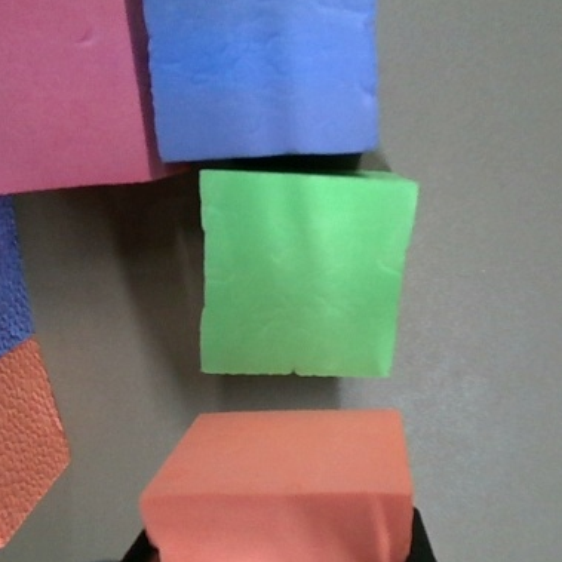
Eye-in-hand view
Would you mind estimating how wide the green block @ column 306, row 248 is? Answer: Approximately 5.6 cm.
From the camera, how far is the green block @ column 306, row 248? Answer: Approximately 16.0 cm.
